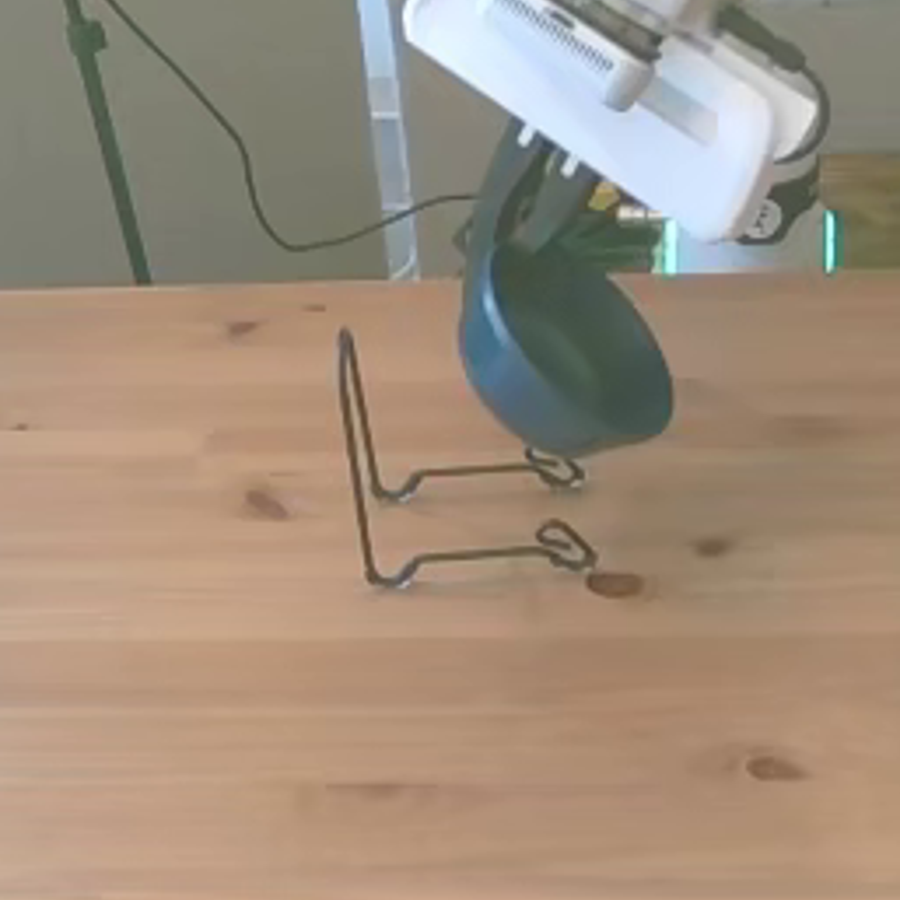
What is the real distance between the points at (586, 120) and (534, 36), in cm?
4.7
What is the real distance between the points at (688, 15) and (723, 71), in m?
0.03
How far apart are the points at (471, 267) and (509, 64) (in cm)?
10.3
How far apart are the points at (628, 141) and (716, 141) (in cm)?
4.2
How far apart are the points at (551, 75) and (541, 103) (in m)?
0.01
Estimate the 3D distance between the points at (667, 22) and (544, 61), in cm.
6.3
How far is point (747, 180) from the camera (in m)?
0.62
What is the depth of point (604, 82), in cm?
63.8
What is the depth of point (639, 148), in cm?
63.7
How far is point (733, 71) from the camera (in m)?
0.61
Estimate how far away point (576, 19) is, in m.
0.64
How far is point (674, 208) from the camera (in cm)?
63.6
